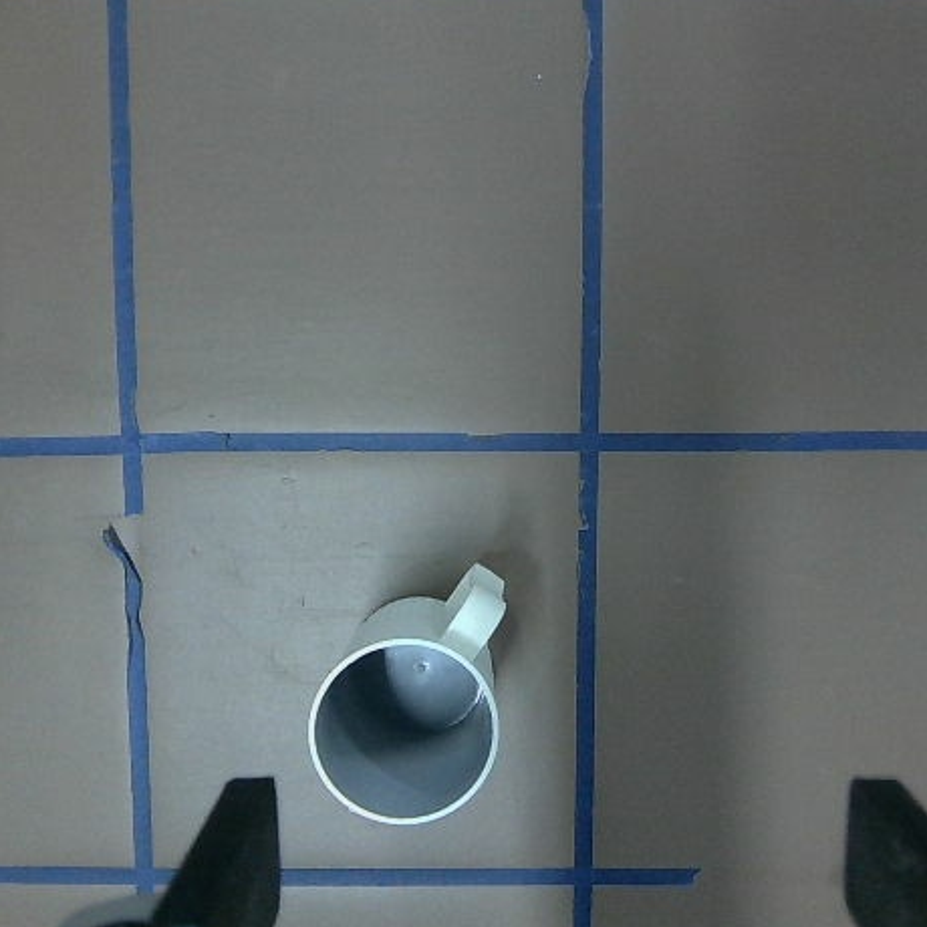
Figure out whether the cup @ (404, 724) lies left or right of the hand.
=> left
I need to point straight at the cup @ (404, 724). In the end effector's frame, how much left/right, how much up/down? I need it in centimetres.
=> left by 5.5 centimetres, down by 11.7 centimetres
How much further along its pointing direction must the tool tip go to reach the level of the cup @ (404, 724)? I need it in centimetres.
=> about 32.8 centimetres
